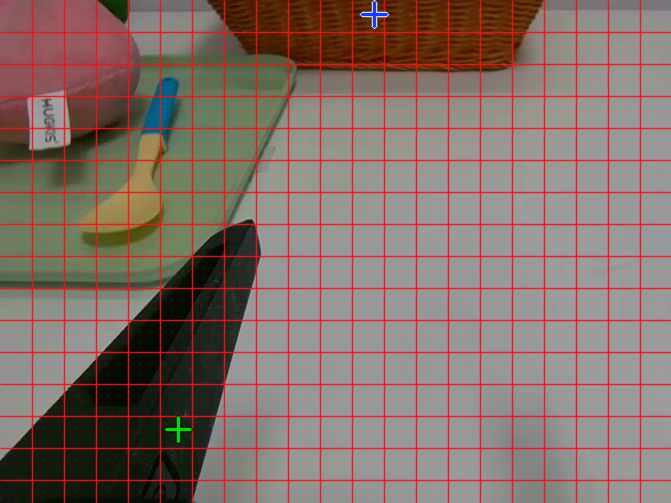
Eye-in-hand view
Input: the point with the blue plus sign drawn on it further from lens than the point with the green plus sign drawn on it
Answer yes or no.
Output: yes
